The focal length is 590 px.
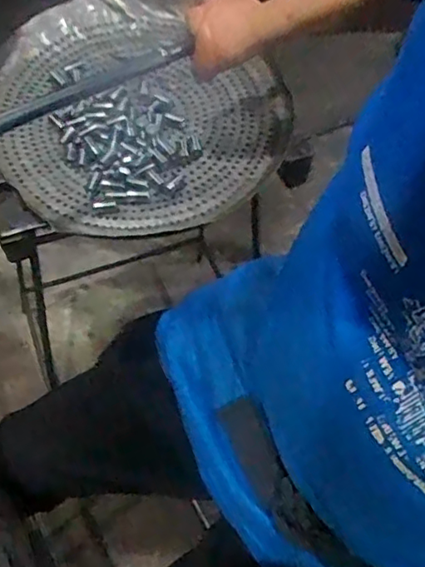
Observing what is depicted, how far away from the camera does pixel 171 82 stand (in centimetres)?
80.5

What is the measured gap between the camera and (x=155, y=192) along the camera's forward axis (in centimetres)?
70.9

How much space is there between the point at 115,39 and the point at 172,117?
0.569 feet

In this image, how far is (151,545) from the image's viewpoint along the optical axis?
1136 mm

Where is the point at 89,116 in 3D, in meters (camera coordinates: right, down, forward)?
(-0.159, -0.216, 0.755)

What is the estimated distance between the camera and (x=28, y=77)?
798mm

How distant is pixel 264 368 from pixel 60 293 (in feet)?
3.522

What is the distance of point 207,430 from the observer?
0.531m

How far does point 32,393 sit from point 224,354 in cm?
81.3

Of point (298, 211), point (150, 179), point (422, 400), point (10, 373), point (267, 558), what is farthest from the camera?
point (10, 373)

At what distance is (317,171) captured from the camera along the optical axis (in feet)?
2.610

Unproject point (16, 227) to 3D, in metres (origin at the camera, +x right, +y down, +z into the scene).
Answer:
(-0.237, -0.067, 0.700)

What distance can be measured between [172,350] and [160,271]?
2.911ft

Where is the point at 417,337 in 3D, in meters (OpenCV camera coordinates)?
(0.097, 0.025, 0.289)

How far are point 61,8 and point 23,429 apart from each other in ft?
1.880

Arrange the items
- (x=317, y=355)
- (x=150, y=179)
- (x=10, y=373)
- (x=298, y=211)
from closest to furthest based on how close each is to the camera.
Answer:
(x=317, y=355)
(x=150, y=179)
(x=298, y=211)
(x=10, y=373)

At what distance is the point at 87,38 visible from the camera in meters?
0.833

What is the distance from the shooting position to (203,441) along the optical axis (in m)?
0.532

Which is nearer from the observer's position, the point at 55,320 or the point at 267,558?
the point at 267,558

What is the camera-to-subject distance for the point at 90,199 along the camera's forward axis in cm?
70.2

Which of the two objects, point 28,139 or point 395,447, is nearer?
point 395,447

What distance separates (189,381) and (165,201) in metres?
0.243
